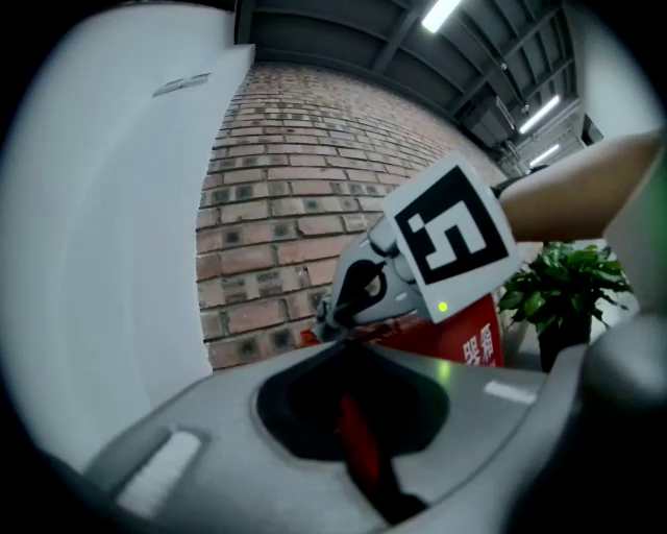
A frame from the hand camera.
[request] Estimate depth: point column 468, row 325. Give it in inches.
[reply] Approx. 7.4 inches.
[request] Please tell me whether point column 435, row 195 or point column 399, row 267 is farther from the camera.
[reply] Point column 399, row 267.
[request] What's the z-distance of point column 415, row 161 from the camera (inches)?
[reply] Approx. 25.6 inches.
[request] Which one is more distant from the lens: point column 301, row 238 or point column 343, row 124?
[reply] Point column 343, row 124.
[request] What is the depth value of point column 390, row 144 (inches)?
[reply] Approx. 24.5 inches.
